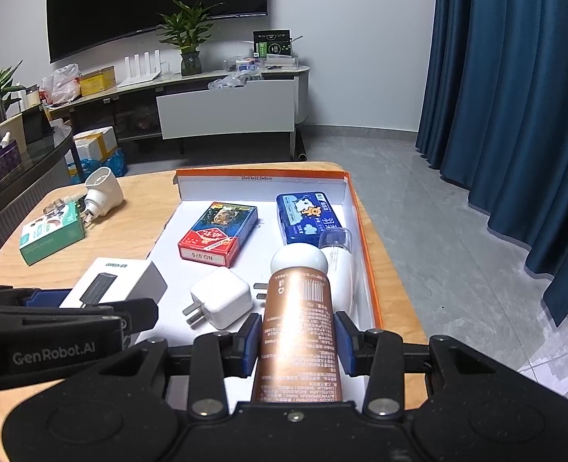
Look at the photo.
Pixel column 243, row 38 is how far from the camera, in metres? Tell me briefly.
The distance from the camera to pixel column 243, row 38 is 1.375 metres.
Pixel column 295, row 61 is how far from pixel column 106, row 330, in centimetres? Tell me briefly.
Measured point to point, pixel column 106, row 330 and pixel column 295, row 61 are 149.0 centimetres apart.
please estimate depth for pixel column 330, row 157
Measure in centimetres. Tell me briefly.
Pixel column 330, row 157 appears at a camera distance of 145.7 centimetres.
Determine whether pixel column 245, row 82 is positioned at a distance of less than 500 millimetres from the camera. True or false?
False
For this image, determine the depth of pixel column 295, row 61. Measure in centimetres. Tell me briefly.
In camera coordinates, pixel column 295, row 61 has a depth of 130.7 centimetres.
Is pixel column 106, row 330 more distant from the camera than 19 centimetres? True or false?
False
